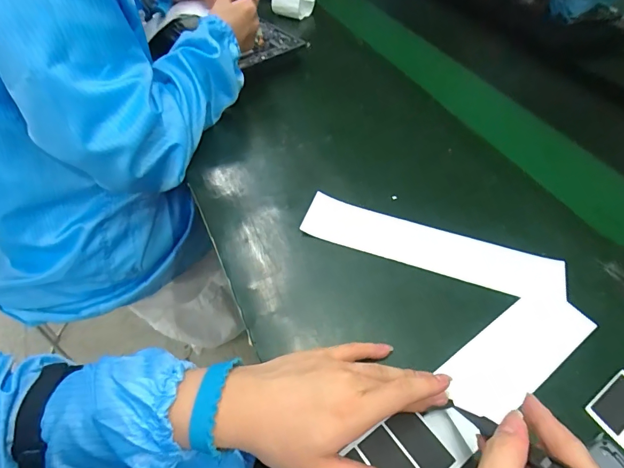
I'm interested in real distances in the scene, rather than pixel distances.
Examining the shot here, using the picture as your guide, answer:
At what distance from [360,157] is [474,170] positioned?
14.5cm

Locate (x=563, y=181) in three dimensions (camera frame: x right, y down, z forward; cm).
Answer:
(40.9, -8.5, 63.7)

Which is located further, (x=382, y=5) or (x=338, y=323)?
(x=382, y=5)

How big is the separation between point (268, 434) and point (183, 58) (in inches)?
17.12

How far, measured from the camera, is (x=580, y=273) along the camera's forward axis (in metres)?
0.40

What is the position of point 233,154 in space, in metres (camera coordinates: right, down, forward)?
(-0.106, -0.107, 0.530)

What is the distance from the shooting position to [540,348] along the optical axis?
0.34 m

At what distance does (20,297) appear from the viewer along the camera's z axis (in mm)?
688

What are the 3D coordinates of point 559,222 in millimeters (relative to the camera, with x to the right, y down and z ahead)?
(273, -13, 434)

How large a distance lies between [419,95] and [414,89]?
1.9 cm

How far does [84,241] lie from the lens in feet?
1.92

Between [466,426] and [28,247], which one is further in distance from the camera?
[28,247]

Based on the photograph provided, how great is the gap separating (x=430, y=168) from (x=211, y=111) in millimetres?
303

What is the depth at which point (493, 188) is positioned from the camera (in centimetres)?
48.1

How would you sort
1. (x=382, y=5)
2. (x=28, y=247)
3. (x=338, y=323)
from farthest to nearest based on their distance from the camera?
(x=382, y=5) → (x=28, y=247) → (x=338, y=323)

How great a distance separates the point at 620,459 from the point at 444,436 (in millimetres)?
112

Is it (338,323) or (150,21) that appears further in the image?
(150,21)

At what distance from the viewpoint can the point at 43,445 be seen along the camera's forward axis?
28.6cm

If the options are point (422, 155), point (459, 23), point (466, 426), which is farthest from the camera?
point (459, 23)

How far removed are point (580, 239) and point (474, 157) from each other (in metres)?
0.16

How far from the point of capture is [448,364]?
0.33 metres

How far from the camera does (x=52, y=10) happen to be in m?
0.37

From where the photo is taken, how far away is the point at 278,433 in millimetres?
259
